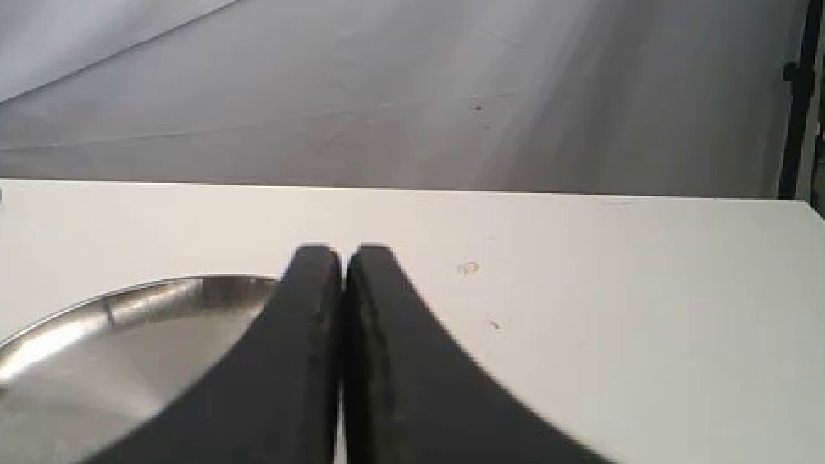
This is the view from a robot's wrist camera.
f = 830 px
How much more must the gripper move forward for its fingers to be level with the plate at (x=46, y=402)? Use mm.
approximately 275 mm
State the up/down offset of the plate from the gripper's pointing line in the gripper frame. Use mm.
down by 232 mm
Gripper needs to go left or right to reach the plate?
left
